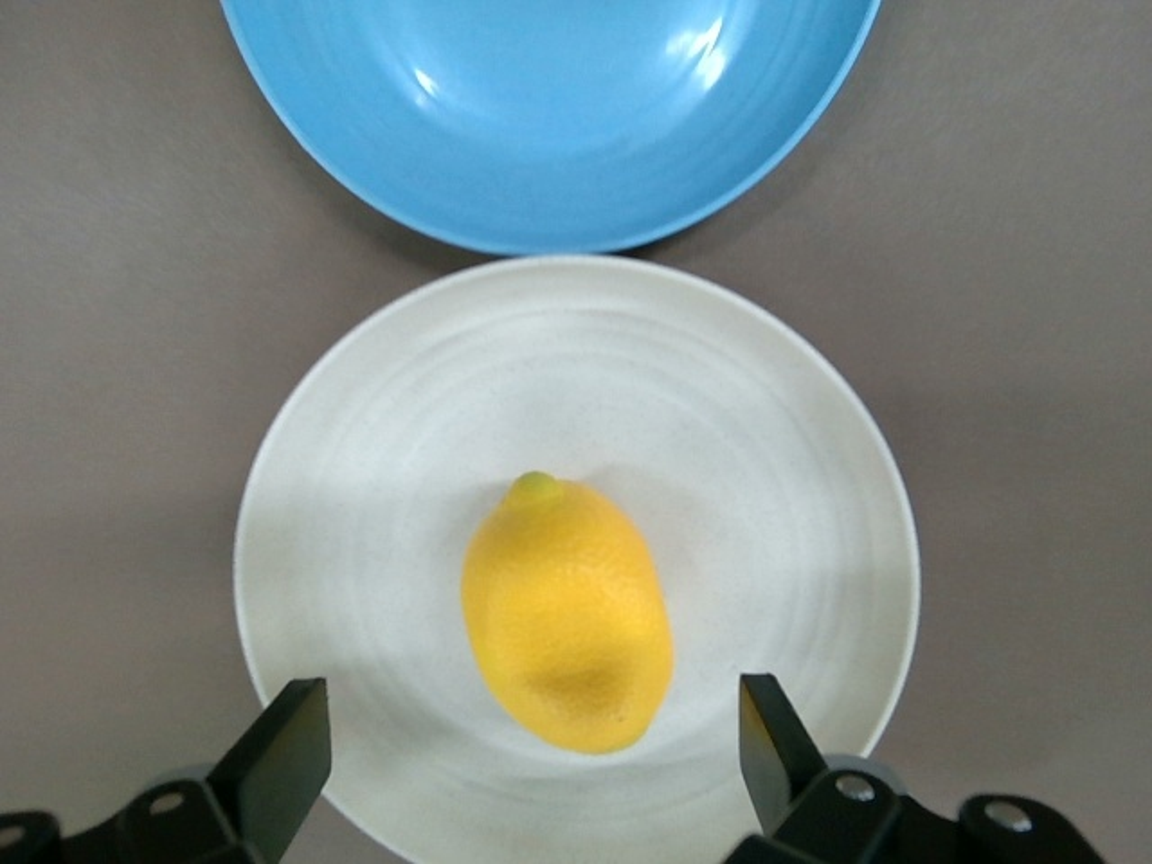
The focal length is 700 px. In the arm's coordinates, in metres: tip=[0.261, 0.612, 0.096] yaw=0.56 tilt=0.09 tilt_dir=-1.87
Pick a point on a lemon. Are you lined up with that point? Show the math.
Lemon: pixel (566, 620)
Spot straight below the gripper: (548, 626)
Offset right in the image ≈ 0.005 m
Offset up in the image ≈ 0.002 m
Image right, in the arm's axes = (cos(yaw), sin(yaw)) = (cos(0.56), sin(0.56)) = (0.847, 0.531)
Image up, in the arm's axes = (-sin(yaw), cos(yaw)) = (-0.531, 0.847)
Move = offset right × image right + offset up × image up = 0.005 × (0.847, 0.531) + 0.002 × (-0.531, 0.847) = (0.003, 0.004) m
Target = tip + move = (0.261, 0.612) + (0.003, 0.004) = (0.264, 0.616) m
Length of the move = √(0.003² + 0.004²) = 0.005 m
Lined up (within 0.02 m)? 0.005 < 0.02, so yes
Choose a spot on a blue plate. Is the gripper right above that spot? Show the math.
Blue plate: pixel (510, 126)
Spot straight below the gripper: (548, 626)
Offset right in the image ≈ -0.015 m
Offset up in the image ≈ 0.145 m
Image right, in the arm's axes = (cos(yaw), sin(yaw)) = (cos(0.56), sin(0.56)) = (0.847, 0.531)
Image up, in the arm's axes = (-sin(yaw), cos(yaw)) = (-0.531, 0.847)
Move = offset right × image right + offset up × image up = -0.015 × (0.847, 0.531) + 0.145 × (-0.531, 0.847) = (-0.090, 0.115) m
Target = tip + move = (0.261, 0.612) + (-0.090, 0.115) = (0.171, 0.727) m
Length of the move = √((-0.090)² + 0.115²) = 0.146 m
Lined up (within 0.02 m)? 0.146 ≥ 0.02, so no
